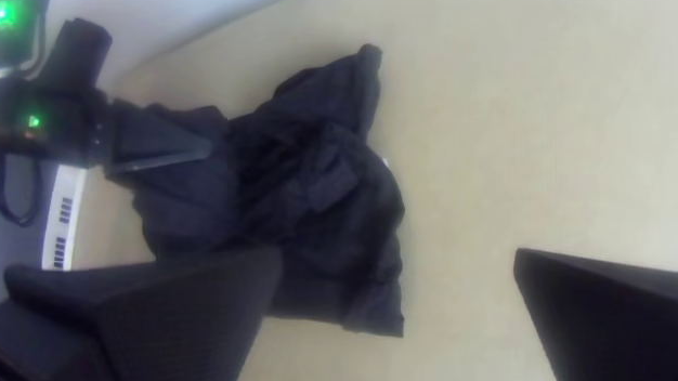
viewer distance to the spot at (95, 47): 9.6 inches
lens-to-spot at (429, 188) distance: 11.5 inches
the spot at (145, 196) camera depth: 11.0 inches
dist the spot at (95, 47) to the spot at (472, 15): 13.5 inches
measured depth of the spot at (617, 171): 8.4 inches
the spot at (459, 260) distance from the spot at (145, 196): 10.0 inches
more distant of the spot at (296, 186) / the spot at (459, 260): The spot at (296, 186)
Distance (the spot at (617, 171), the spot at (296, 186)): 9.9 inches
